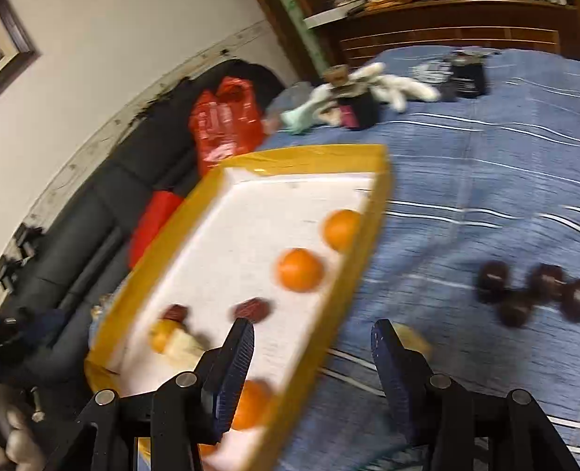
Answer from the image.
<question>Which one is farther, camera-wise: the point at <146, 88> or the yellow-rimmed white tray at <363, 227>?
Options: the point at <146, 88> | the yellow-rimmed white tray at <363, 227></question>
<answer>the point at <146, 88></answer>
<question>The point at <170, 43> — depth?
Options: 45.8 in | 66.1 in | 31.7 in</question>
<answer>45.8 in</answer>
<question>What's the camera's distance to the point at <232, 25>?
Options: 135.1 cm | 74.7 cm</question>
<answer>135.1 cm</answer>
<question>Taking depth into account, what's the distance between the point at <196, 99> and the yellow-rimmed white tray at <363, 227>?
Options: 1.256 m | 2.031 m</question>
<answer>1.256 m</answer>
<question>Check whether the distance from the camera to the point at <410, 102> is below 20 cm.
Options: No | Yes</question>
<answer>No</answer>
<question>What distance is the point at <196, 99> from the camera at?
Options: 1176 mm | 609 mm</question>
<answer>1176 mm</answer>
